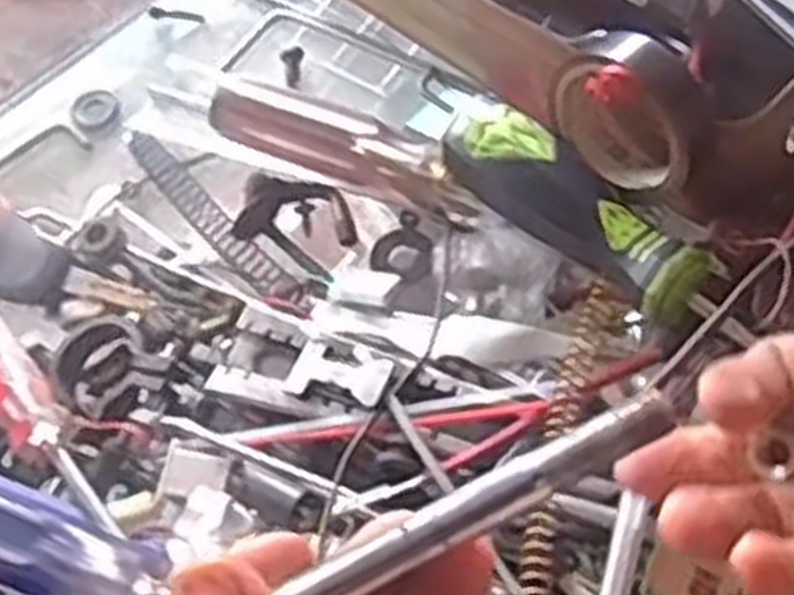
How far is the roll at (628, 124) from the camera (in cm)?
39.1
